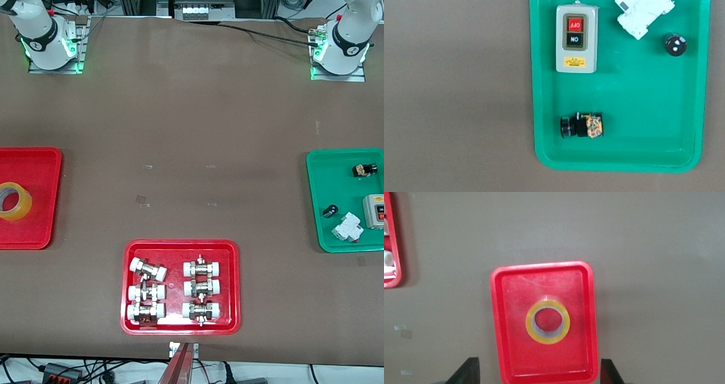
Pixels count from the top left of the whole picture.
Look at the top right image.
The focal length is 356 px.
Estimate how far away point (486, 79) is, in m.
0.58
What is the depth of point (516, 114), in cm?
58.7
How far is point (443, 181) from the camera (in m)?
0.62
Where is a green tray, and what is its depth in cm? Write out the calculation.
Location: (620, 146)
Edge pixels: (532, 62), (707, 65)
Apparent span = sqrt((707 - 532)^2 + (65 - 62)^2) = 175 px
Physical span ≈ 26.3 cm
Depth = focal length * physical span / apparent span = 356 * 26.3 / 175 = 53.5 cm
